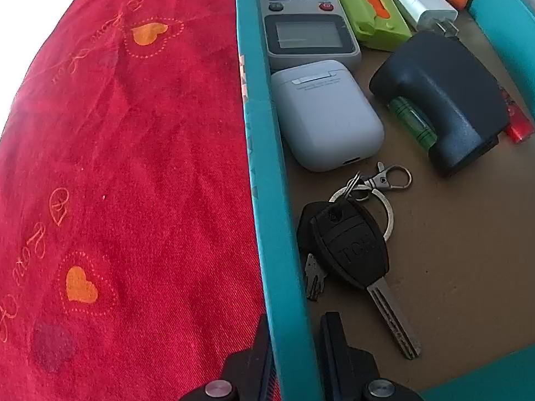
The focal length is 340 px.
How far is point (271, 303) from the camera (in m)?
0.091
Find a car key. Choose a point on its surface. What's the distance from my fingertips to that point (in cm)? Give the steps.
Where the fingertips would meet: pixel (294, 325), depth ≈ 13.1 cm
Car key: pixel (315, 273), depth ≈ 14.2 cm
Forward = object depth − fingertip depth = 14.2 − 13.1 = 1.1 cm
Right of the fingertips ≈ 0.9 cm
Down from the fingertips ≈ -1.9 cm
Straight-line distance = √(forward² + right² + down²) = √(1.1² + 0.9² + (-1.9)²) = 2.4 cm
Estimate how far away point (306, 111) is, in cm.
14.8
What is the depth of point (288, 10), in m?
0.171
